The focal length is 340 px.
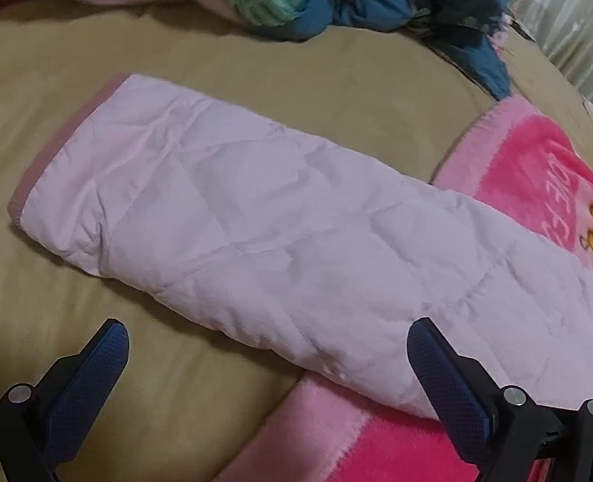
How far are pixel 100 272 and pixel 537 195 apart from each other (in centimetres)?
42.9

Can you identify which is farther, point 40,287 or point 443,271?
point 443,271

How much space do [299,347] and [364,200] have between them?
0.330ft

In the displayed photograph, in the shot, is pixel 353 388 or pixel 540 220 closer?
pixel 353 388

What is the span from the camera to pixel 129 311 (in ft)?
0.521

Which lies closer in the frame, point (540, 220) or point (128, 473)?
point (128, 473)

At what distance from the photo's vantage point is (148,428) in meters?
0.132

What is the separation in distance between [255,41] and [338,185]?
0.737 feet

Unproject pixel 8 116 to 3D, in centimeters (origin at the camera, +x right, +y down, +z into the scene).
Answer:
(-22.9, -9.9, 18.7)

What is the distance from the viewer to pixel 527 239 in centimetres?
23.5

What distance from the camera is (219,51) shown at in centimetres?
29.8

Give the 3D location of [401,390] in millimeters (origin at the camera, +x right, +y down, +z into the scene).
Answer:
(51, 71, 148)

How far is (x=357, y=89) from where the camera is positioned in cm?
32.9

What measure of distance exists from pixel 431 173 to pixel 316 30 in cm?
22.3

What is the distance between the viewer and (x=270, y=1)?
28.2 centimetres

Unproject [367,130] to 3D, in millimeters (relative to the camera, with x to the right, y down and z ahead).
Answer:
(66, -100, 297)

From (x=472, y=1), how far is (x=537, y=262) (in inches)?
16.57

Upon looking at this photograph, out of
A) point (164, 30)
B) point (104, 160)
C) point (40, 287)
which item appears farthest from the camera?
point (164, 30)

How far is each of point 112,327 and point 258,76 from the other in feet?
0.881

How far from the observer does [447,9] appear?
42.3 cm

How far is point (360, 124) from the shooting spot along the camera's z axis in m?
0.299

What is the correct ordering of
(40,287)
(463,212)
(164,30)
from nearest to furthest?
(40,287) → (463,212) → (164,30)

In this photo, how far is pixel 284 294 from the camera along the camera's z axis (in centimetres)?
15.1
